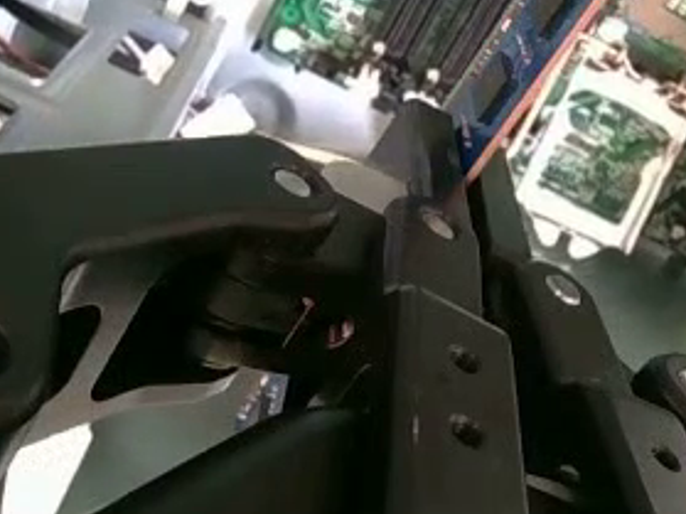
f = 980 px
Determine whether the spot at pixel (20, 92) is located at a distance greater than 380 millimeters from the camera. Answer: no
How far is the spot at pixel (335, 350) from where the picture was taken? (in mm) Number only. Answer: 108
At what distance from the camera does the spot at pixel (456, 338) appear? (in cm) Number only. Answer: 9.5
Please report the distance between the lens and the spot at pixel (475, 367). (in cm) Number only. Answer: 9.3
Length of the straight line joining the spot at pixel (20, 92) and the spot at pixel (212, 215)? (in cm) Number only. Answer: 16.2
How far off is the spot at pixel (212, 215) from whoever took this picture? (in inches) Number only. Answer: 3.9
